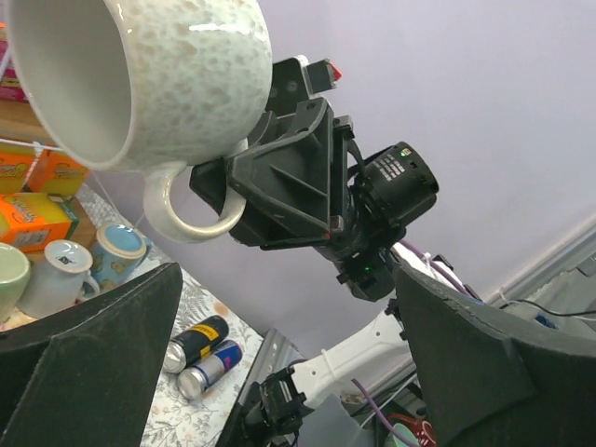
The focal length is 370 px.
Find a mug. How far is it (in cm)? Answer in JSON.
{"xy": [158, 85], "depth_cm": 11.8}
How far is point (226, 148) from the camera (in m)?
0.165
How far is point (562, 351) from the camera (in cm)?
6.1
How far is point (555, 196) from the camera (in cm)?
71.3
